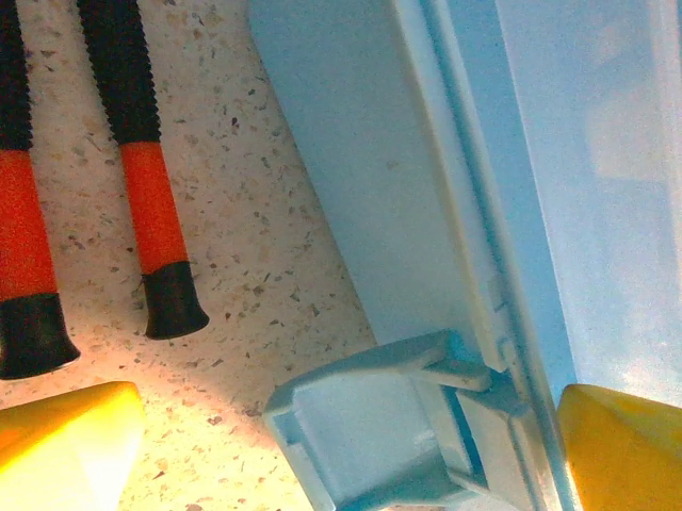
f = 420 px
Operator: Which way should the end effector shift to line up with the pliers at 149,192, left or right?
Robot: left
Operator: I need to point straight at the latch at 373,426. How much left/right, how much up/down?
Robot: right by 0.3 in, down by 0.8 in
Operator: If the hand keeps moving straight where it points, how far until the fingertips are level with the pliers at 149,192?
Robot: 1.1 in
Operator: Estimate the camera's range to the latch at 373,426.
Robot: 4.5 in
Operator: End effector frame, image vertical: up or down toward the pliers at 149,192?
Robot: up
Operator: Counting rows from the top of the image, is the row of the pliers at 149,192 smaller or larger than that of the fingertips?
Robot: smaller
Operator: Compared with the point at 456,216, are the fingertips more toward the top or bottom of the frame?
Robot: bottom
